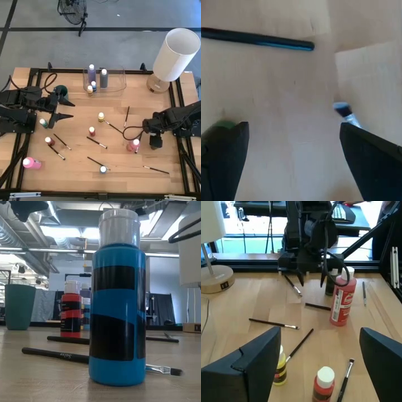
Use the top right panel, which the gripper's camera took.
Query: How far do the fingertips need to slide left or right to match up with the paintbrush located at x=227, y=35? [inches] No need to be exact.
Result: 2 in to the left
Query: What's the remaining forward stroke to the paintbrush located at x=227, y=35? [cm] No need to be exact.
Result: 4 cm
